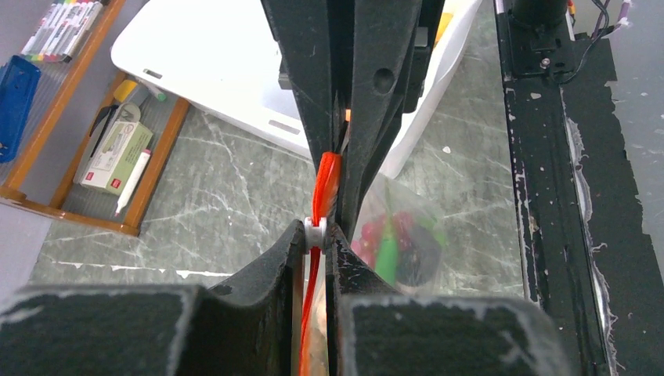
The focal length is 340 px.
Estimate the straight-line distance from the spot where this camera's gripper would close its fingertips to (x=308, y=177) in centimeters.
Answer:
31.7

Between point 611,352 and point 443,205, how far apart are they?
0.203 m

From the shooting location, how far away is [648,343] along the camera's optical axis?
0.302 meters

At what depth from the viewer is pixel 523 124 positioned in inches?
16.20

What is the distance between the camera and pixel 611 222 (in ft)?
1.130

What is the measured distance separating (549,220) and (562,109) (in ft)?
0.469

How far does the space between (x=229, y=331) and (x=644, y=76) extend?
53.9 cm

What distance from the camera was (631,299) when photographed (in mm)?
317

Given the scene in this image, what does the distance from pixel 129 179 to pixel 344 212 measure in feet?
1.544

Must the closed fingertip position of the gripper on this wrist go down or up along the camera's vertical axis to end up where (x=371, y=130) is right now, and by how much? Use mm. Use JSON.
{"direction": "up", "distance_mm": 41}

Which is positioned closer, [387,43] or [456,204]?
[387,43]

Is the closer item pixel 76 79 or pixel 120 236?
pixel 76 79

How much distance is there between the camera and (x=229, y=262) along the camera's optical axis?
1.467ft

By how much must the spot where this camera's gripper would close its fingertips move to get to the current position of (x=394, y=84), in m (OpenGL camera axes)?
(0.029, 0.056, 0.025)

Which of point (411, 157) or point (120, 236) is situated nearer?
point (411, 157)

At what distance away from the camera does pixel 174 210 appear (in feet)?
1.650

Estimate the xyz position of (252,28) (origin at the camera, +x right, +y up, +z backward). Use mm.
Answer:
(-140, 287, -598)

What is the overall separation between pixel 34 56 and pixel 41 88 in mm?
53

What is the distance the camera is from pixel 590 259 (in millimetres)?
338

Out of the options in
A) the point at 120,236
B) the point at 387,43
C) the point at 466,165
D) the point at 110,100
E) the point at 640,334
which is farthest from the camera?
the point at 110,100

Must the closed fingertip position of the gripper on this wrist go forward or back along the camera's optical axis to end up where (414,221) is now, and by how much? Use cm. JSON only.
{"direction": "forward", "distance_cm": 25.4}

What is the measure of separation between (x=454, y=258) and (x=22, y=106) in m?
0.566

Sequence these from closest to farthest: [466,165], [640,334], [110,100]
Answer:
[640,334] < [466,165] < [110,100]

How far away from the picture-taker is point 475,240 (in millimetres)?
378

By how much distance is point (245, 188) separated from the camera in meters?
0.484

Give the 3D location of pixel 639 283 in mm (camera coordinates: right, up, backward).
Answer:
(295, -89, -320)

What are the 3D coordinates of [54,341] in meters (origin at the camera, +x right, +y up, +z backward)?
(-0.026, -0.015, -0.032)
